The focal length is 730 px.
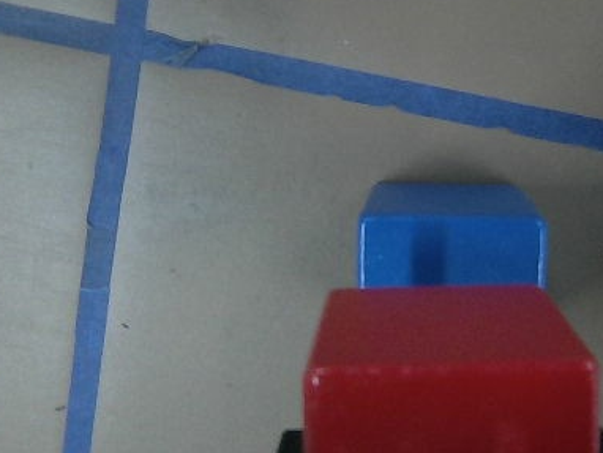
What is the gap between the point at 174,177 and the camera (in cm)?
24.8

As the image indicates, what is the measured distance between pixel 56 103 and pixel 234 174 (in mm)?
62

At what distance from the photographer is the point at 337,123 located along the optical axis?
236 mm

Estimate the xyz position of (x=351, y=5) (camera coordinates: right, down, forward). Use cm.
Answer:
(1.5, -6.9, 22.7)

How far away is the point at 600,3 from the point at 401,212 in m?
0.09

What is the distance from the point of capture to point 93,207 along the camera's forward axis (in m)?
0.26

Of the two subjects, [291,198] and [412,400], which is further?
[291,198]

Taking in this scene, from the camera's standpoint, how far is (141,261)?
0.26 metres

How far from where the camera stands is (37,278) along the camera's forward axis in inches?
10.39

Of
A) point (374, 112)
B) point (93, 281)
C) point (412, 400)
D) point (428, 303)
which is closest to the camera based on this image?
point (412, 400)

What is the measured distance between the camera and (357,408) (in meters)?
0.12

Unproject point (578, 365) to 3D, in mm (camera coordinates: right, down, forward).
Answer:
(46, 23, 119)

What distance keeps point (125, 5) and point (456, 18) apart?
10.4 centimetres

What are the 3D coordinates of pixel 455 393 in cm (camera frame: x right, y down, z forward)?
(2.5, 2.8, 12.0)

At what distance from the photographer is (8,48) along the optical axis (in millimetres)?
247

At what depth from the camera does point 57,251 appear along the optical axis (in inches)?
10.25

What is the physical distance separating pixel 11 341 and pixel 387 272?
0.485 feet

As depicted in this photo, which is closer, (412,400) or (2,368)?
(412,400)

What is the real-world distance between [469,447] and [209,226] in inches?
5.77

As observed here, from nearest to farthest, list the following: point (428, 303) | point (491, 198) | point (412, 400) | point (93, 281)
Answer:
1. point (412, 400)
2. point (428, 303)
3. point (491, 198)
4. point (93, 281)

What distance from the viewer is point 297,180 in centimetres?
24.2

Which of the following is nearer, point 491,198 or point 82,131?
point 491,198

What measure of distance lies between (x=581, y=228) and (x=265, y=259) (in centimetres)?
10.5
